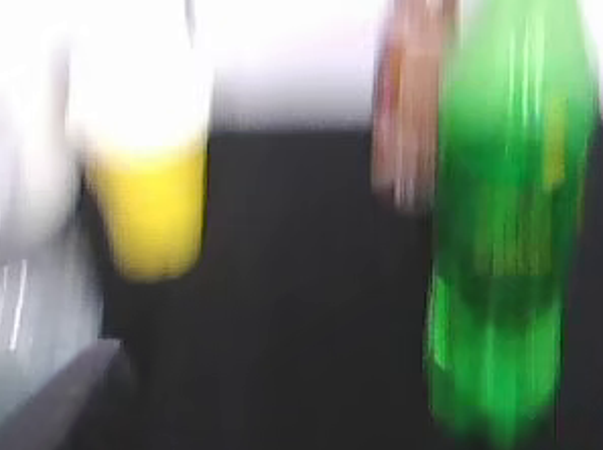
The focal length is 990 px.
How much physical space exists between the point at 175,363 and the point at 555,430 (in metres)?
0.164

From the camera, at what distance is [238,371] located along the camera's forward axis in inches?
17.08

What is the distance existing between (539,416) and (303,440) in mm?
97

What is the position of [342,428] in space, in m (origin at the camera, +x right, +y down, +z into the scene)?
(0.017, 0.082, 0.404)

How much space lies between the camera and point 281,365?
434 millimetres

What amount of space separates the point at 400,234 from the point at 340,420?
4.98 inches

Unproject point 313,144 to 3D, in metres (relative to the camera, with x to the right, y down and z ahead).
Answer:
(0.007, -0.046, 0.574)

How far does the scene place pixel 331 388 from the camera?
42.2cm

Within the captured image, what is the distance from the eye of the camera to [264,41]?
0.700 meters

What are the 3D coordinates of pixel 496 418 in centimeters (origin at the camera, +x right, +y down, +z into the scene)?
(8.0, 7.9, 40.4)

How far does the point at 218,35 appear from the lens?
27.59 inches

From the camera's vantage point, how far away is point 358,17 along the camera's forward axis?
686mm

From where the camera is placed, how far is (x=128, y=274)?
49.2 cm

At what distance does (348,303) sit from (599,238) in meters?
0.139

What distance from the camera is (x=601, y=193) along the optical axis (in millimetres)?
531

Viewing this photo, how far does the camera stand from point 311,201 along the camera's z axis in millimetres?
531

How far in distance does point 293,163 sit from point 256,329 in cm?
13.5

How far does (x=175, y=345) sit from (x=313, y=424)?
79mm
